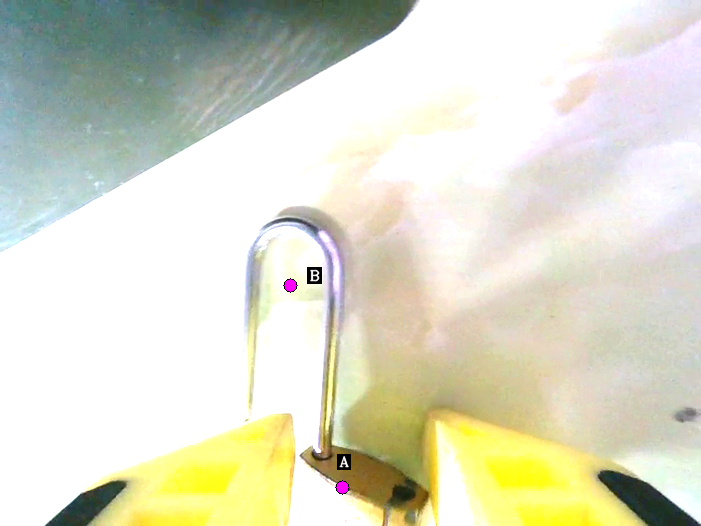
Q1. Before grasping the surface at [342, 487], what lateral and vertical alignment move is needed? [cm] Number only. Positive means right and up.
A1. 0, -1

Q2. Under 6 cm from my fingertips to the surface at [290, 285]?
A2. Yes

